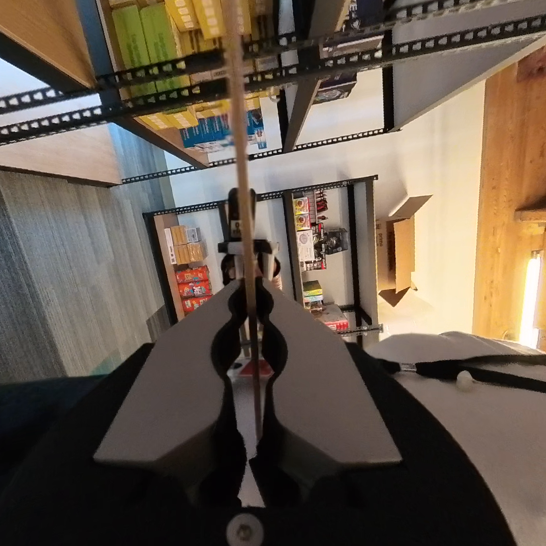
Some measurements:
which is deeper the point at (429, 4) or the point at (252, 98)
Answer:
the point at (252, 98)
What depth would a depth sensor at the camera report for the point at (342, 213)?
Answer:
3.151 m
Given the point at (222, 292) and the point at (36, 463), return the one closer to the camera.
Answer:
the point at (36, 463)
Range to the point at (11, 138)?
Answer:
0.895 m
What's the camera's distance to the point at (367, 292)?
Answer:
2.972 m
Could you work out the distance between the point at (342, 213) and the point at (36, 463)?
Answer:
3.220 m
